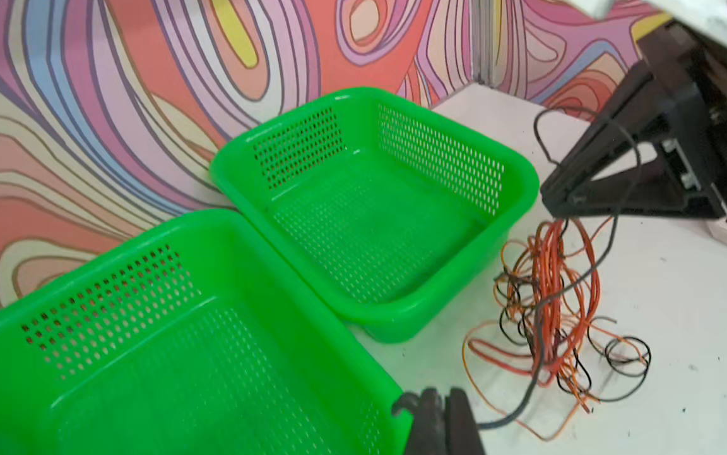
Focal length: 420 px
How much is the distance from the surface at x=54, y=266 to the surface at x=311, y=110 (millimeters)? Answer: 340 mm
I want to know how far the surface at x=55, y=454 is from the camera. (in millimeters) Answer: 450 mm
Camera-to-surface at x=118, y=284 range (millimeters)? Answer: 486 mm
Estimate depth: the surface at x=484, y=333. (in millimeters) Answer: 434 mm
Compute the norm of the vector from the surface at x=5, y=227 to the surface at x=55, y=454. (in millimeters) Answer: 218 mm
Tell me the distance from the camera to the surface at x=5, y=227. (in millimeters) Answer: 511 mm
